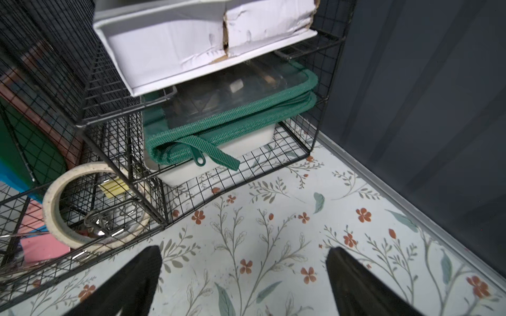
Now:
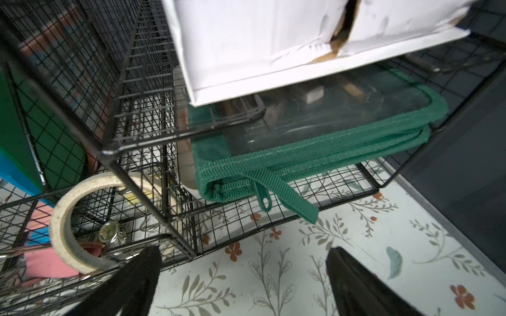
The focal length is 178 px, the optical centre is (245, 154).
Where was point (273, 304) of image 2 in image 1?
[229, 247]
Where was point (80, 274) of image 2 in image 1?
[71, 249]
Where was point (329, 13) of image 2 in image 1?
[213, 32]
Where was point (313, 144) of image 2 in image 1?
[224, 115]
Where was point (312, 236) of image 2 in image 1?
[259, 195]
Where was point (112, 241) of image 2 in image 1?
[96, 224]
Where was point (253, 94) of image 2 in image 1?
[172, 86]
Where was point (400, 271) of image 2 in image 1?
[322, 207]
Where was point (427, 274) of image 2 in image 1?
[341, 205]
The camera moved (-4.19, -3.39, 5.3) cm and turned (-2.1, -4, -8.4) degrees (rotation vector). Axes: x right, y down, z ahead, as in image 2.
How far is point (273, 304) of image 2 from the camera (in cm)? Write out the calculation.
In image 1: (229, 247)
Lens distortion: small, but non-square pixels can throw off triangulation
Depth by eye ≈ 15.5 cm
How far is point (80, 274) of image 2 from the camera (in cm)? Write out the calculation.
In image 1: (71, 249)
Lens distortion: small, but non-square pixels can throw off triangulation
Depth by eye ≈ 15.1 cm
